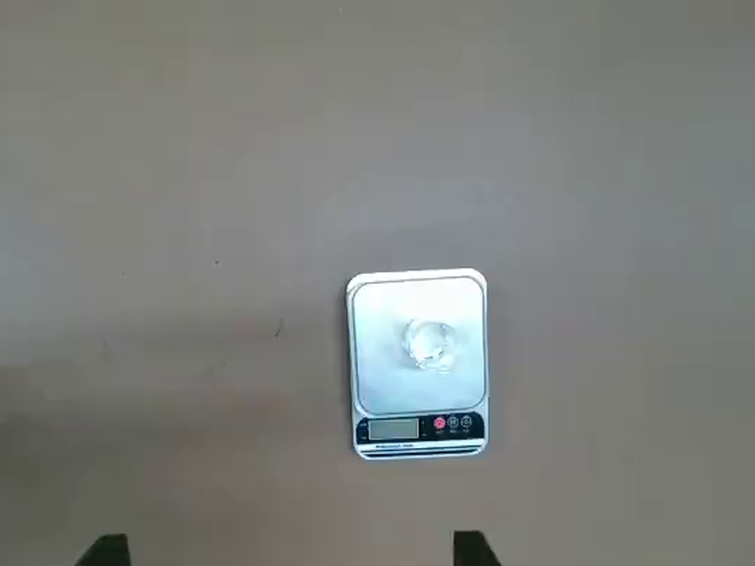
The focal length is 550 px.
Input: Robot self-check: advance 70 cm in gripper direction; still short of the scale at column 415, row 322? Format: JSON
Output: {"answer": false}
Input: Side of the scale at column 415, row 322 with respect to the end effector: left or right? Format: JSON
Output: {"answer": "right"}
